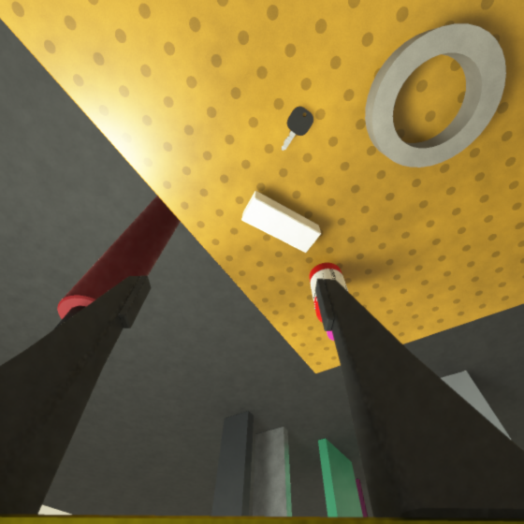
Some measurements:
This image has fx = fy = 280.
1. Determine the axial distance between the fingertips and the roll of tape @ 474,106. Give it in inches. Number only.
8.3
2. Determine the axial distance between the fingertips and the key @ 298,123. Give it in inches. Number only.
9.2
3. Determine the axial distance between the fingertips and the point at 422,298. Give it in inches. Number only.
9.0
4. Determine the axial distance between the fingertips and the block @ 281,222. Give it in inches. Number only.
8.3
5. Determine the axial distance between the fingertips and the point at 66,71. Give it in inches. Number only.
9.5
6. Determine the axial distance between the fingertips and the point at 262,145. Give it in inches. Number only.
9.3
